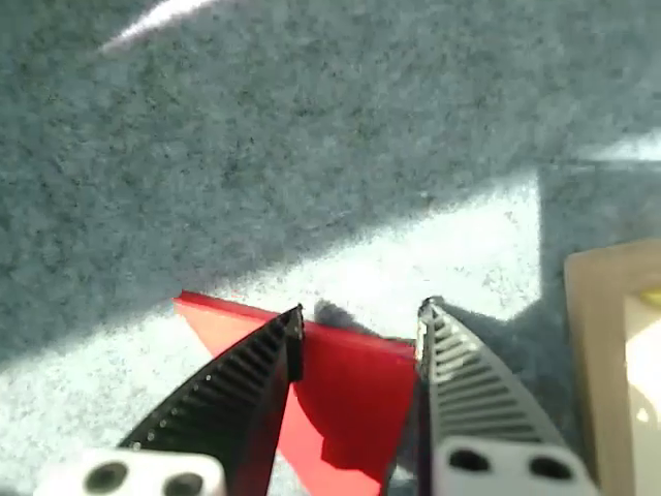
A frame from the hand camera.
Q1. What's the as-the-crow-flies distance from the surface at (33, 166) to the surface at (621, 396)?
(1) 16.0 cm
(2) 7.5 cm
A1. (1) 16.0 cm

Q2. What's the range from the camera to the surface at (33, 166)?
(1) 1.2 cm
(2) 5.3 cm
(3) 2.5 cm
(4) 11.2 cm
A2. (4) 11.2 cm

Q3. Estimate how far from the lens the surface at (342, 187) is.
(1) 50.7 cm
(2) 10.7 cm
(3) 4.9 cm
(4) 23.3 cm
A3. (2) 10.7 cm

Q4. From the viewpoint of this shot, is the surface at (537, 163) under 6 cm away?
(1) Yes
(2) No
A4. (2) No

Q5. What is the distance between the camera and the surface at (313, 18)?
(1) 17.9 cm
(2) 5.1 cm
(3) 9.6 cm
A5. (3) 9.6 cm

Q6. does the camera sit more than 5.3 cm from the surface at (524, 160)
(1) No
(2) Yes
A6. (2) Yes

